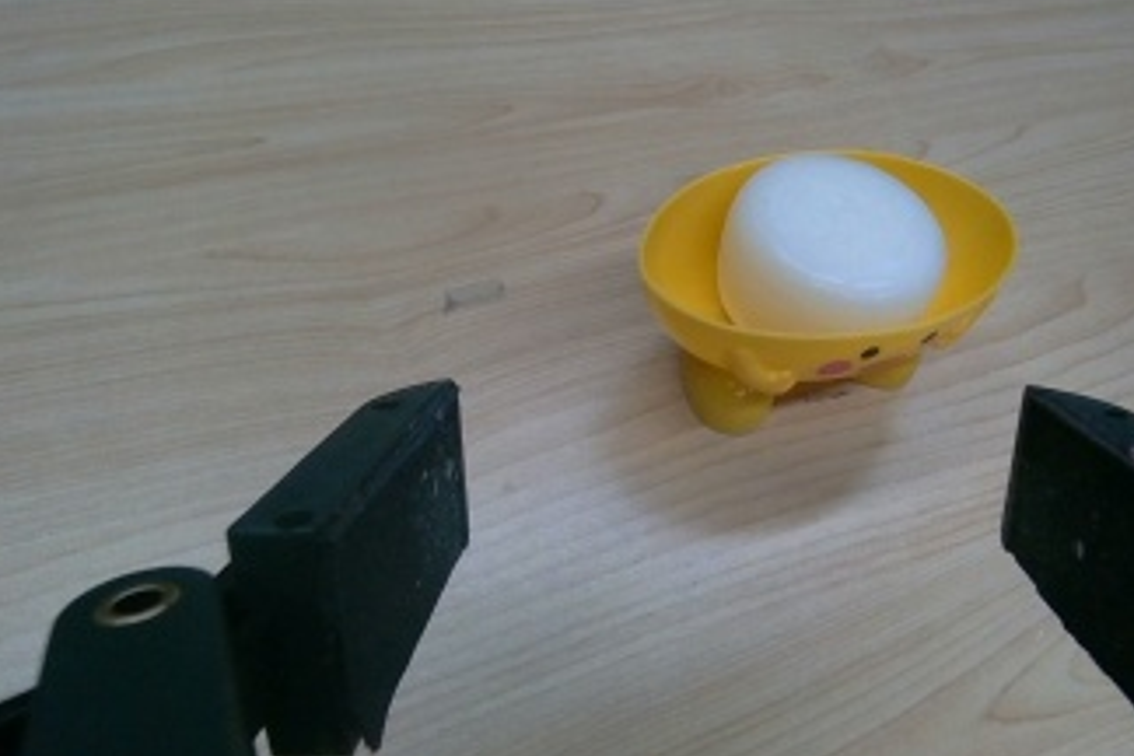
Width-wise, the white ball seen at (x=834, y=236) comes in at 6.4 centimeters.
